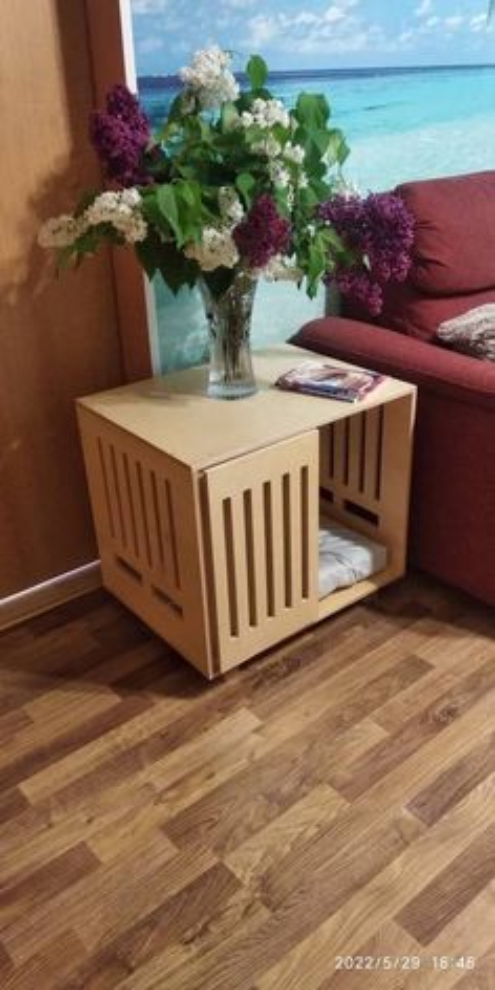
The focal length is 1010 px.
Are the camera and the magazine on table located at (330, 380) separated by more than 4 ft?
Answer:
yes
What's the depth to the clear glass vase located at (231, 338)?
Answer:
approximately 6.7 ft
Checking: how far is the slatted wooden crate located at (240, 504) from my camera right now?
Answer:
approximately 6.3 ft
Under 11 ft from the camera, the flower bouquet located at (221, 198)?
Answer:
yes
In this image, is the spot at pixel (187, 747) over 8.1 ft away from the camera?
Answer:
no
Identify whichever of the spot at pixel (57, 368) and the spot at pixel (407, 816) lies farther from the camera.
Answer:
the spot at pixel (57, 368)
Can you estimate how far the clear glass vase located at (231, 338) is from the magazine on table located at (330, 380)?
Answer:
approximately 0.7 ft
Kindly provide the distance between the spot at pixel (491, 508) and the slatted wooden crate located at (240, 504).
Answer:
approximately 1.8 ft
